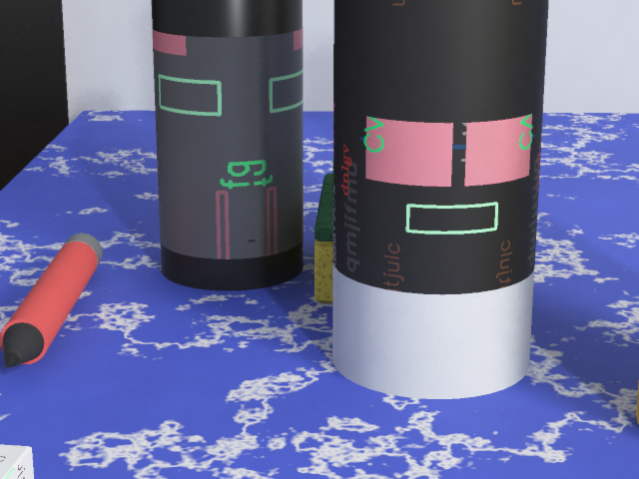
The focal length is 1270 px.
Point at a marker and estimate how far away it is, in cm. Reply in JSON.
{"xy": [50, 301], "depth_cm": 50.8}
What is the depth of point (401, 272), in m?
0.45
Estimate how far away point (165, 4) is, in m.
0.55
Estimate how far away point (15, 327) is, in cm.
48.2
